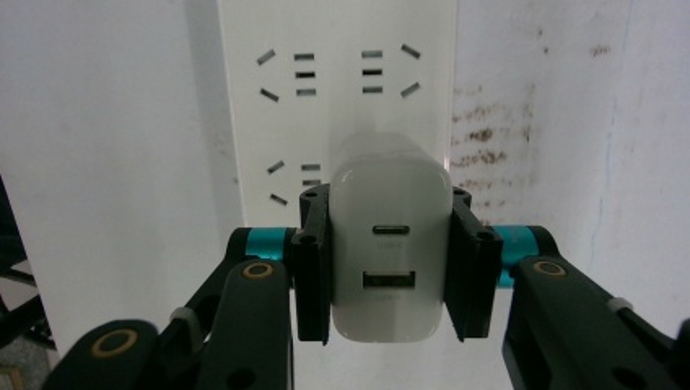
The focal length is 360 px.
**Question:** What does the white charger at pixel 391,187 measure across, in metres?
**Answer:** 0.029

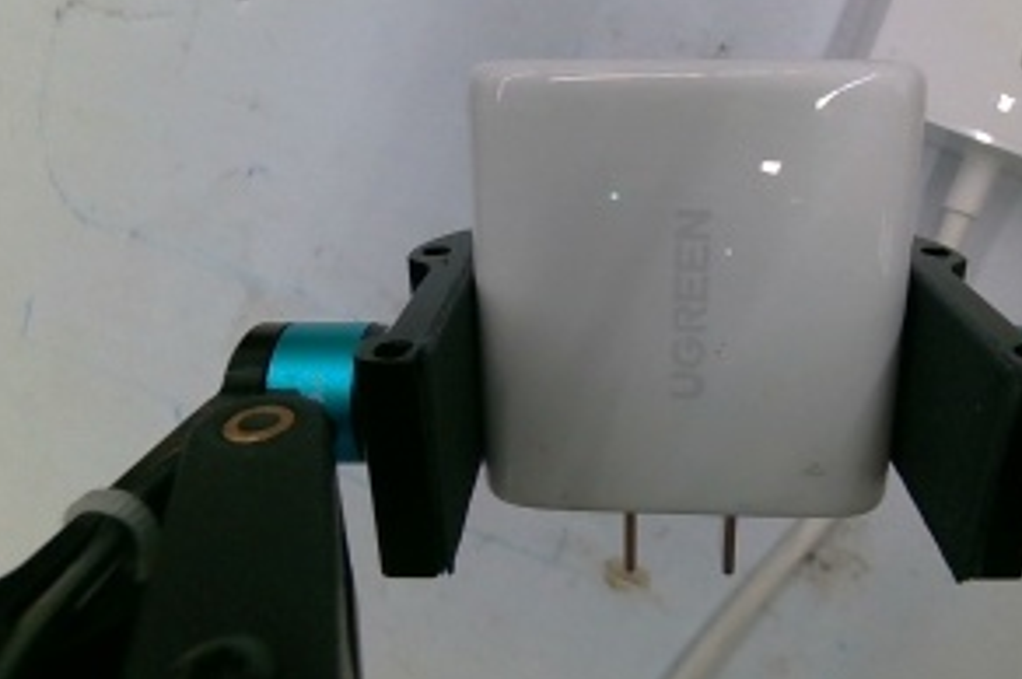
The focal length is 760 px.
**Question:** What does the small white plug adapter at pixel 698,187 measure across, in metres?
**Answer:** 0.052

